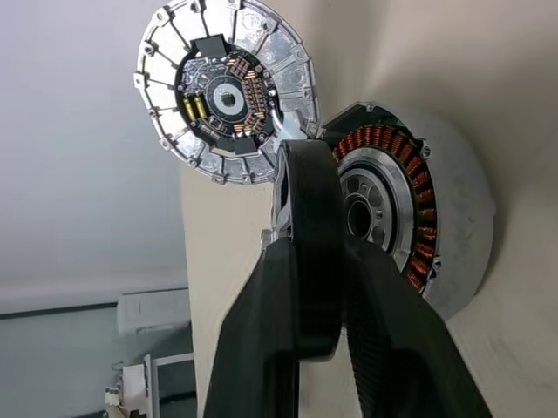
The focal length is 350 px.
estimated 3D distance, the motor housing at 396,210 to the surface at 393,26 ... 8.9 centimeters.
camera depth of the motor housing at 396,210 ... 12.2 centimeters.
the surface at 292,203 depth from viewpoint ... 8.8 centimeters.
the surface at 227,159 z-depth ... 18.4 centimeters.
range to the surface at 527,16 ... 10.3 centimeters.
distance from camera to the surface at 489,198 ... 11.1 centimeters.
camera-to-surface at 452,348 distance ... 6.2 centimeters.
